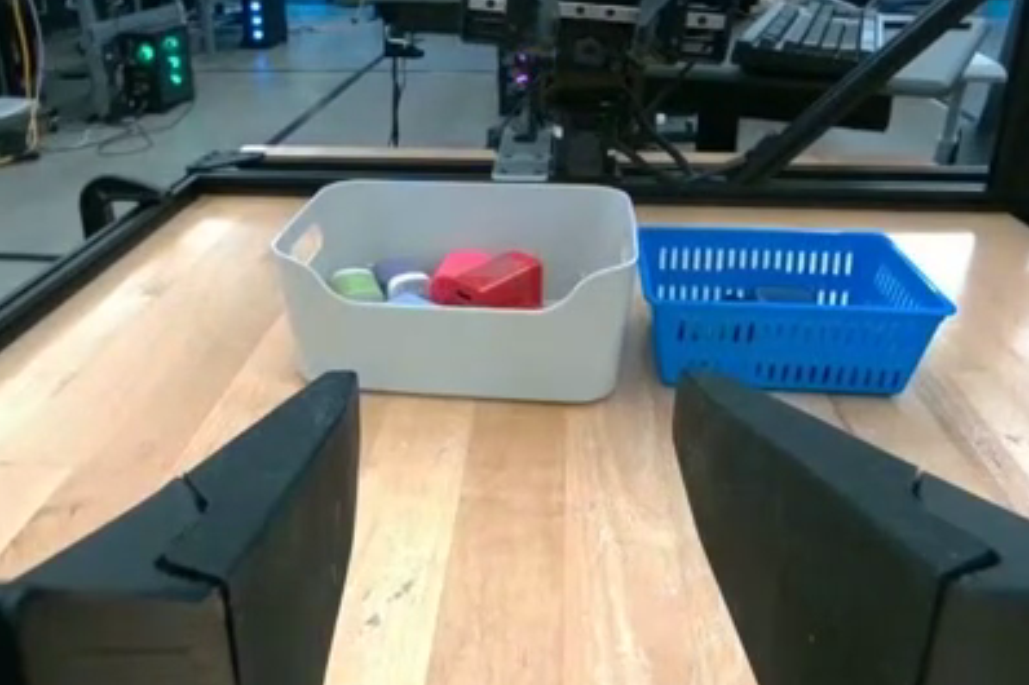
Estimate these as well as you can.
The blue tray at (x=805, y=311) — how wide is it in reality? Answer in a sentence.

The blue tray at (x=805, y=311) is approximately 14.2 cm in width.

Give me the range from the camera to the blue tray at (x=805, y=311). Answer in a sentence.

From the lens, the blue tray at (x=805, y=311) is about 41.9 cm away.

